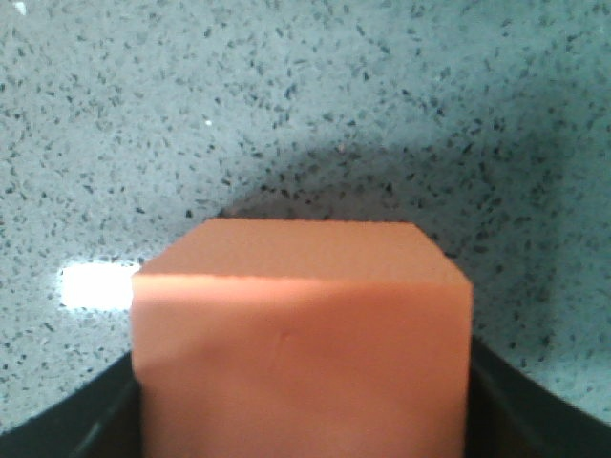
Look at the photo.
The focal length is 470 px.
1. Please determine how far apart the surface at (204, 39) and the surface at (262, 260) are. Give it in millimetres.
74 mm
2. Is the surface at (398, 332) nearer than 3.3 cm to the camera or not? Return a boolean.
False
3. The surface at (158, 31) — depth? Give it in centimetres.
13.3 cm
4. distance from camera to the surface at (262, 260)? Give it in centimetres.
9.0 cm
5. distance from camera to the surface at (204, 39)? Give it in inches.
5.2 in
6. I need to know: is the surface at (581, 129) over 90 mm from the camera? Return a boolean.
True
